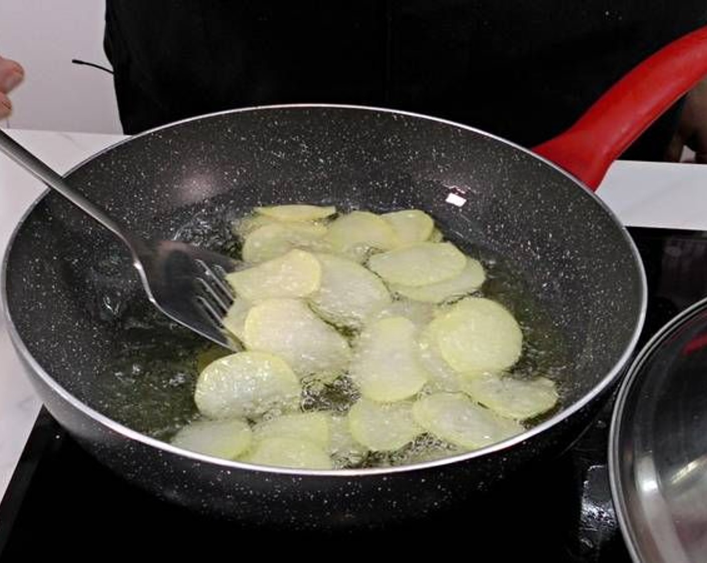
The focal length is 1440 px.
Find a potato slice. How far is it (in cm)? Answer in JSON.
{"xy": [462, 420], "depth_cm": 64.5}
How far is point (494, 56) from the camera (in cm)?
88.0
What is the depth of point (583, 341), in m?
0.70
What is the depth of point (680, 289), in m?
0.77
